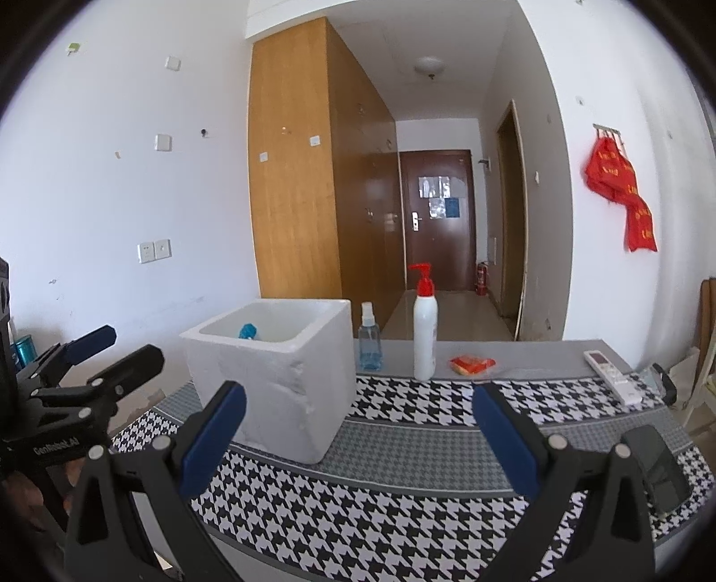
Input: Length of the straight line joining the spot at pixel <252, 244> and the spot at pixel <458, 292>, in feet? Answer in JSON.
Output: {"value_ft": 9.6}
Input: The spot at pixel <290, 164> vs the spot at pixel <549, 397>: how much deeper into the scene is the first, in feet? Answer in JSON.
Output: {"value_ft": 3.6}
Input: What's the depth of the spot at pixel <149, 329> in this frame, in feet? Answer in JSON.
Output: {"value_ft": 3.1}
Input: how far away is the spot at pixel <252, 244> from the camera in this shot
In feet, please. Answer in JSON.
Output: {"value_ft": 5.4}
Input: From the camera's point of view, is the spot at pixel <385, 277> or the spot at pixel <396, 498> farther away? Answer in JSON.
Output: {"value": "spot at pixel <385, 277>"}
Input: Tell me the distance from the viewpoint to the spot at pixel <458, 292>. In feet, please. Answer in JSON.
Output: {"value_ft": 12.1}
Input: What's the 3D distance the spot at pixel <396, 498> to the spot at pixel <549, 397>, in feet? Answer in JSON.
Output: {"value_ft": 1.0}
